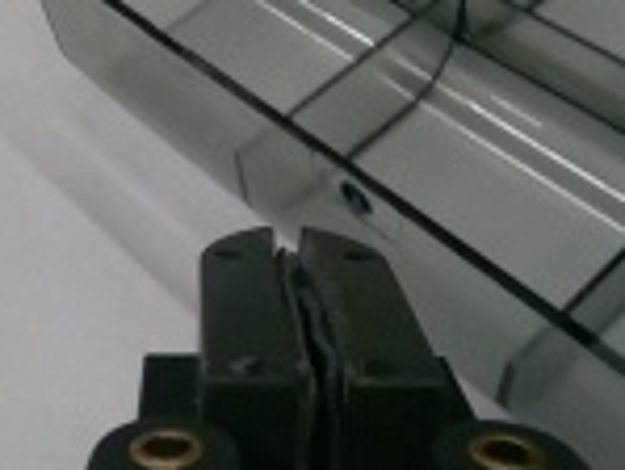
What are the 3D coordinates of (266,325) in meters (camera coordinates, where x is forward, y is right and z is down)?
(0.081, -0.004, 0.008)

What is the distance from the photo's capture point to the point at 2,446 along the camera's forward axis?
16.0cm

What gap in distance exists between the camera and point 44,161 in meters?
0.197

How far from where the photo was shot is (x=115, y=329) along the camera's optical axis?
0.172m

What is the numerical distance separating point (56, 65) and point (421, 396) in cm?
16.7

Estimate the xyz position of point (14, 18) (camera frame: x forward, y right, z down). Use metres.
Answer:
(0.224, -0.076, -0.055)

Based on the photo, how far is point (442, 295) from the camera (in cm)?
13.9

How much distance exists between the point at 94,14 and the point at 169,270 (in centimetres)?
5.1

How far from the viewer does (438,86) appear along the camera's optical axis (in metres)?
0.197

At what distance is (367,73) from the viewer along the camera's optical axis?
6.83 inches

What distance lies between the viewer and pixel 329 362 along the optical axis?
77 millimetres

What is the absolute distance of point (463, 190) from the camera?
183mm

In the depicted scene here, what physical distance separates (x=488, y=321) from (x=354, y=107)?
61mm

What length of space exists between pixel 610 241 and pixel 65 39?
0.116 m

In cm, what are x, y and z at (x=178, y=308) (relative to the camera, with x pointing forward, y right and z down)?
(17.4, -2.6, 1.4)

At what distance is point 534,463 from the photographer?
0.068 m

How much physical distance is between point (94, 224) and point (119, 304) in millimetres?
21
